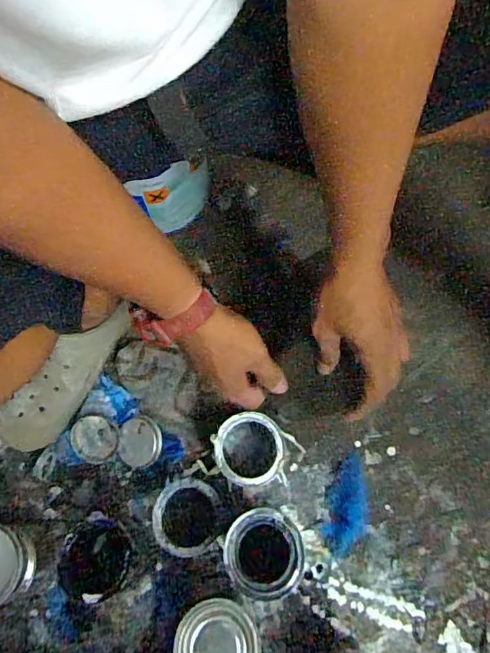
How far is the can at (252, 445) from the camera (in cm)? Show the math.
Opposite edges: (247, 411), (247, 488)
Actual span: about 8.7 cm
Span in pixels = 488 - 411 = 77 px
Focal length: about 490 px
Depth = focal length * actual span / span in pixels = 490 * 8.7 / 77 = 55.4 cm
